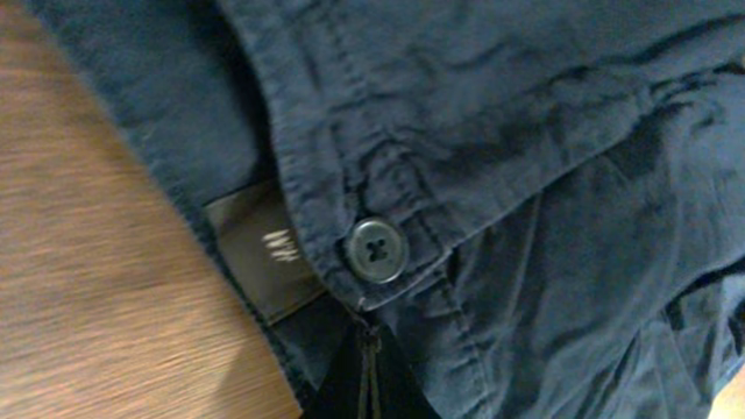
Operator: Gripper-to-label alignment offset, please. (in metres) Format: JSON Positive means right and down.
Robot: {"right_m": -0.029, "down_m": -0.017}
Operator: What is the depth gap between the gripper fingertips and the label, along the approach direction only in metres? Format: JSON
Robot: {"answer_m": 0.015}
